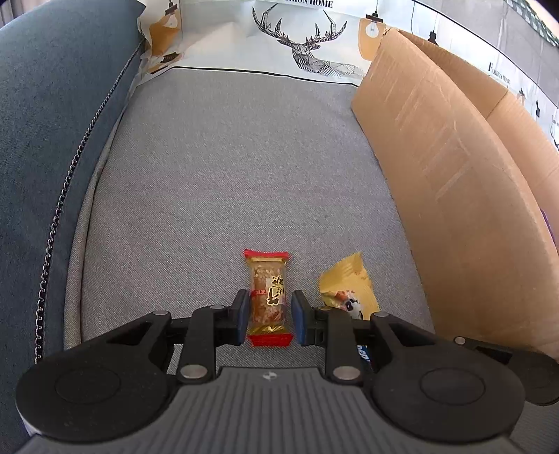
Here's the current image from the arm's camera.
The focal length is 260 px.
Prompt: how far away is the red-ended snack bar at pixel (267, 298) from the yellow snack packet at pixel (349, 285)
Response: 5.0 centimetres

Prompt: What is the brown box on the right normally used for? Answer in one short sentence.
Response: It is normally used for storing or carrying things.

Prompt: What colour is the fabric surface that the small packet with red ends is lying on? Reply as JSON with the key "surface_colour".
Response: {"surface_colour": "grey"}

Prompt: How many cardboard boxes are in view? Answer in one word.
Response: One

